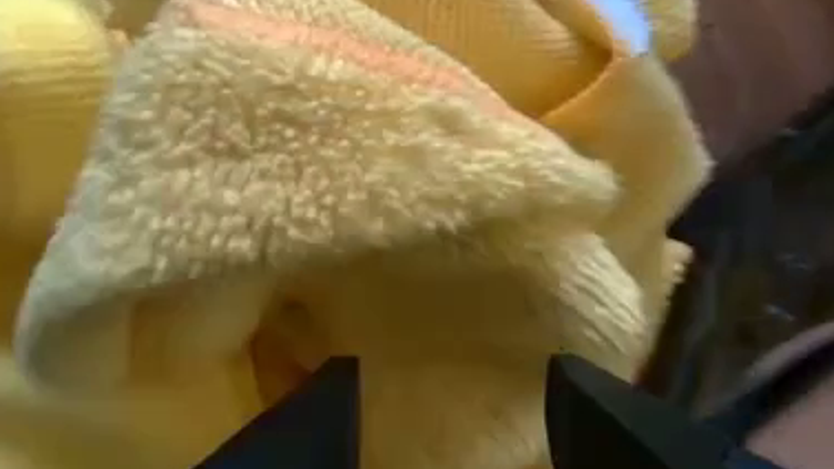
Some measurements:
How far forward until the jaws are level with the yellow microfiber towel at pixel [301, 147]? Roughly is fine. Answer: 15 mm
What's the gripper-frame vertical offset between the gripper's line and the yellow microfiber towel? Roughly is fine. Answer: 33 mm up
Does the yellow microfiber towel lie left or right of the jaws? Answer: Left
